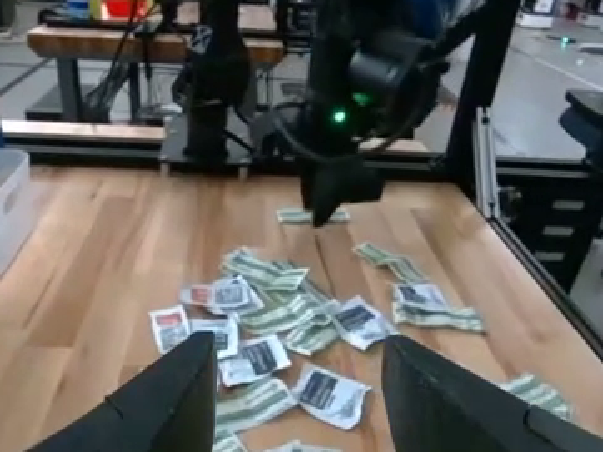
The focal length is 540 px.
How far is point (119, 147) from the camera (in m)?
0.77
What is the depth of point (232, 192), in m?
0.70
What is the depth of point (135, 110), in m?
2.59
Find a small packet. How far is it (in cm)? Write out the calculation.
Pixel: (328, 392)
Edge pixels: (297, 385), (362, 410)
Size in pixels = √((362 − 297)² + (410 − 385)²) = 70 px
Physical size ≈ 5.1 cm
Depth = focal length × physical size ÷ size in pixels = 540 × 5.1 ÷ 70 = 39.3 cm
